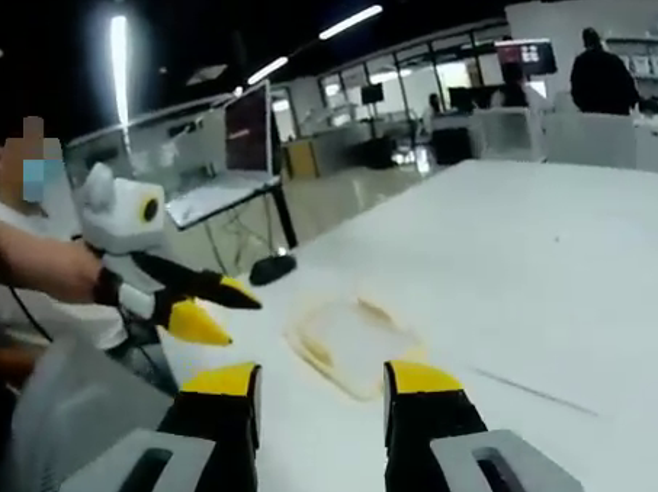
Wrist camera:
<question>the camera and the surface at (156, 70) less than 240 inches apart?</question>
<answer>Yes.</answer>
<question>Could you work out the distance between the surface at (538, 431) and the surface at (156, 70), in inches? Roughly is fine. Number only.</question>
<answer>194</answer>
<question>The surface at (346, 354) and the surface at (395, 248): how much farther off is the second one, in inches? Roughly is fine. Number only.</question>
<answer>9</answer>
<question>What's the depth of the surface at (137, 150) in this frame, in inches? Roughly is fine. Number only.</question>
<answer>166</answer>
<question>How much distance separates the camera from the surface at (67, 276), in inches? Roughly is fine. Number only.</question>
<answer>8</answer>
